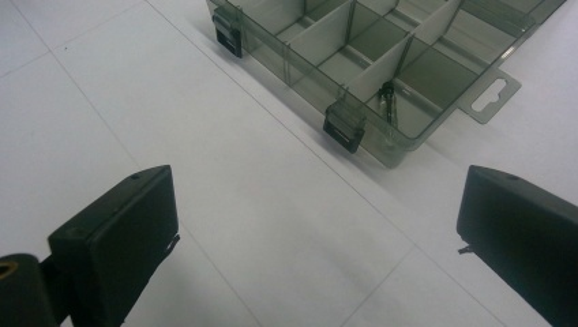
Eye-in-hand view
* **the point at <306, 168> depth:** 19 centimeters
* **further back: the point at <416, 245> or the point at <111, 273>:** the point at <416, 245>
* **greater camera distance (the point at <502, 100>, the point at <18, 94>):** the point at <18, 94>
